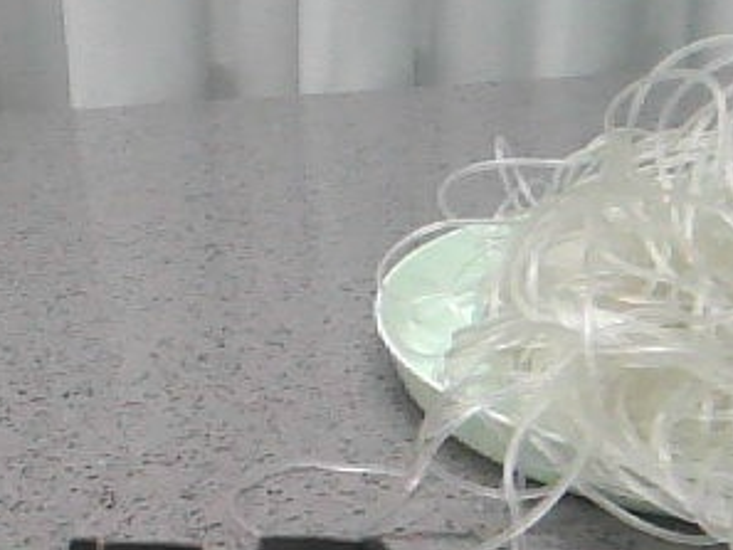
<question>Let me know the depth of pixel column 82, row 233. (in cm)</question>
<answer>Around 48.8 centimeters</answer>
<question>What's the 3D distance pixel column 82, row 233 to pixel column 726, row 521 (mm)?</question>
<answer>Around 309 millimeters</answer>
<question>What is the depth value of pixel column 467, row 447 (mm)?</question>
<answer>Around 315 millimeters</answer>
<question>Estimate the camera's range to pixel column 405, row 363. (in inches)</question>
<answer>Around 12.6 inches</answer>
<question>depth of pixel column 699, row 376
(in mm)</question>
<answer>Around 253 millimeters</answer>
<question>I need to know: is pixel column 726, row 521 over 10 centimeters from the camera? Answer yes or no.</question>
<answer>Yes</answer>
